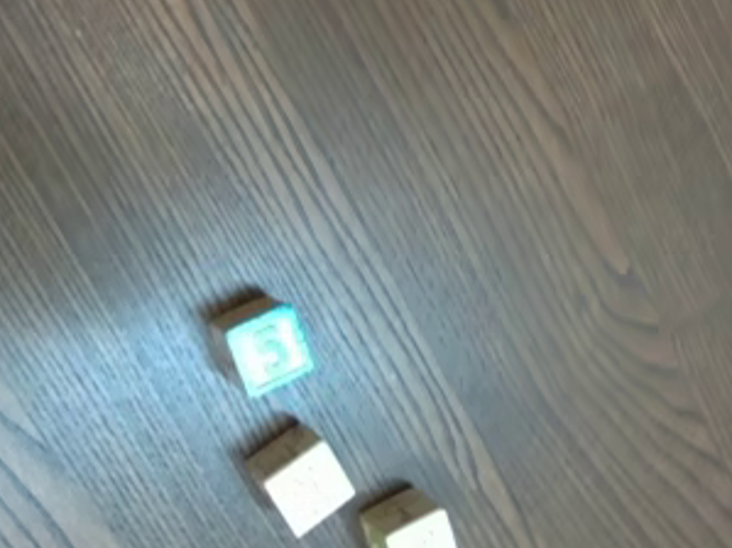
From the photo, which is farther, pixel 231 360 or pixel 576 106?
pixel 576 106

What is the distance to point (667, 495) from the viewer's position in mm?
451

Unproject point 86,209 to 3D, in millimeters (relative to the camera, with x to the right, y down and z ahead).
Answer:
(-111, -26, 314)

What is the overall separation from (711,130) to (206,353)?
0.30m

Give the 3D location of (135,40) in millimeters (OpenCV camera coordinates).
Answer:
(-94, -95, 316)

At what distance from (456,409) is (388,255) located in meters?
0.08

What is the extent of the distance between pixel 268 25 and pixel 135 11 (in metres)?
0.06

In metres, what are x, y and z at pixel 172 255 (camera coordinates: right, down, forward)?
(-0.081, -0.008, 0.329)

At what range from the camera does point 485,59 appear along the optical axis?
0.38 metres

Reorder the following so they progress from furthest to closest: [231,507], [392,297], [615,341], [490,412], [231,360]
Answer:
[615,341]
[490,412]
[392,297]
[231,507]
[231,360]

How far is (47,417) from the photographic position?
0.31 meters

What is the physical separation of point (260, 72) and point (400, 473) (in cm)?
19.6

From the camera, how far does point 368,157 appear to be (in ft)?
1.19

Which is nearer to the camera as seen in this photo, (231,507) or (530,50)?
(231,507)

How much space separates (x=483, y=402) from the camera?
1.302 ft

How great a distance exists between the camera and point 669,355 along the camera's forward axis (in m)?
0.44

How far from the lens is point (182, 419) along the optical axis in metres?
0.34

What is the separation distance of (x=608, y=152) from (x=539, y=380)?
0.12 meters

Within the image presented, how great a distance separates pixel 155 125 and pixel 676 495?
0.34 metres

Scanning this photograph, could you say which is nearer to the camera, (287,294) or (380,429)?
(287,294)

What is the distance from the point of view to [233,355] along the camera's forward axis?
31.2cm

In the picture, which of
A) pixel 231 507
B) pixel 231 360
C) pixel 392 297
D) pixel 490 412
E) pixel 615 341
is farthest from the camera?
pixel 615 341

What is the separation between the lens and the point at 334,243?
1.176 feet
